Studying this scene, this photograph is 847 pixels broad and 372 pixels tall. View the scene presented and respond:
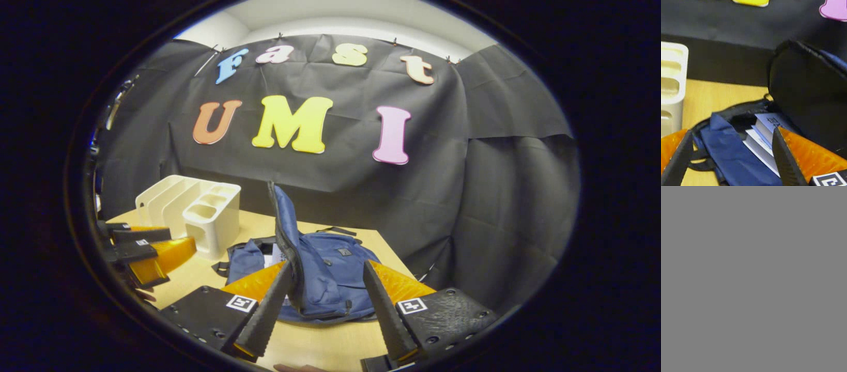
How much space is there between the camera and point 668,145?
0.118 meters

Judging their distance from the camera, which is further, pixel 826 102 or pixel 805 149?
pixel 826 102

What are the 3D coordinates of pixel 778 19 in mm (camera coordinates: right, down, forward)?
(96, -300, 629)

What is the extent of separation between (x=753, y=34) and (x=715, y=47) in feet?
0.484

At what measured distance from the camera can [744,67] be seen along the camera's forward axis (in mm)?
694

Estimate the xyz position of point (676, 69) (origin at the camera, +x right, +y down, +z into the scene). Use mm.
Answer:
(-160, -51, 359)

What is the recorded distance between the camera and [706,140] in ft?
1.163

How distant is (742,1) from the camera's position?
0.582m

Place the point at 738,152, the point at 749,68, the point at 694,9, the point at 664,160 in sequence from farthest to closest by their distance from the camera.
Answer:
the point at 749,68
the point at 694,9
the point at 738,152
the point at 664,160

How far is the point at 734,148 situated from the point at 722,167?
0.053 m

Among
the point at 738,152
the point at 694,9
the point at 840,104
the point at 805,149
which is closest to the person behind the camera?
the point at 805,149

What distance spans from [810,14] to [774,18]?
5.84 inches

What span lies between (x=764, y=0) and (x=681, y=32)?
0.330 metres

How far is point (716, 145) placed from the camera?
35.1 centimetres

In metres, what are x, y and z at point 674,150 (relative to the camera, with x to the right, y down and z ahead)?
(-0.052, 0.047, 0.113)

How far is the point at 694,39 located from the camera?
603 mm

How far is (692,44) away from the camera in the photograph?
612mm

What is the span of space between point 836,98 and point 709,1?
55.8cm

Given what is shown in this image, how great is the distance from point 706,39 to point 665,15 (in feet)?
0.600

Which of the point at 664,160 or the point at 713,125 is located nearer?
the point at 664,160

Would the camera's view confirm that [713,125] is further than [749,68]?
No

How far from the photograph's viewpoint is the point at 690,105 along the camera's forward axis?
0.508 meters

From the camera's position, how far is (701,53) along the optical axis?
0.634m
